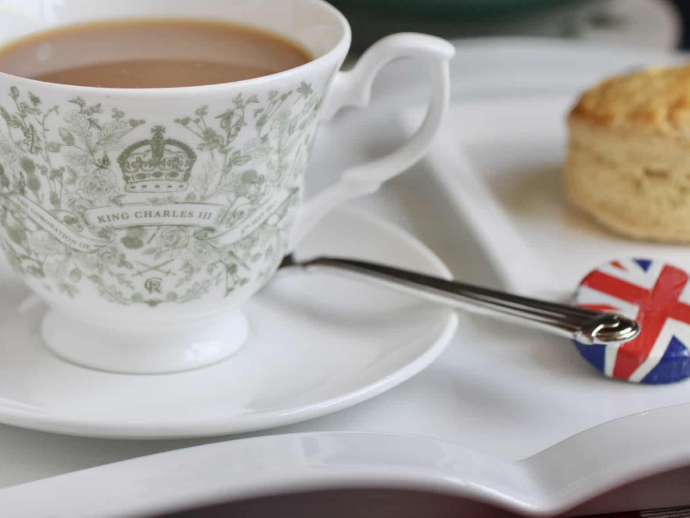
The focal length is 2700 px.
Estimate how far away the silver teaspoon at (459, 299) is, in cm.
63.1
